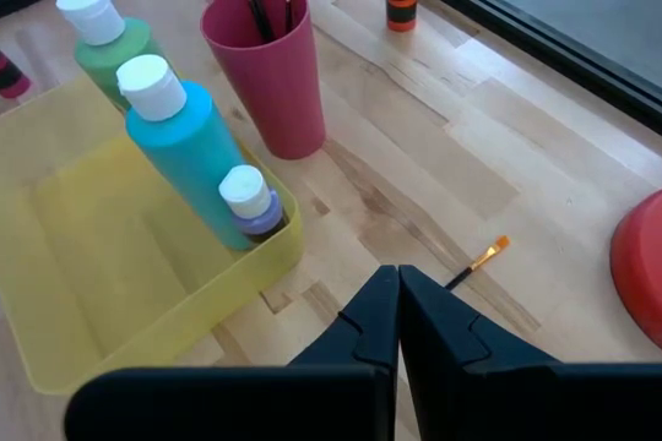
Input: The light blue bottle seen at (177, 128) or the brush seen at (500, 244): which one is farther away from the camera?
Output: The brush
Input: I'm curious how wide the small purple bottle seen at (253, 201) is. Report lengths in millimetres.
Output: 26 millimetres
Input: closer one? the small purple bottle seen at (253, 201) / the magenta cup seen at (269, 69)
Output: The small purple bottle
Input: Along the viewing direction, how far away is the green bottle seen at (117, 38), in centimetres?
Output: 24.6 centimetres
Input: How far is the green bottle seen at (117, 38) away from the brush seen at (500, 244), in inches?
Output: 11.8 inches
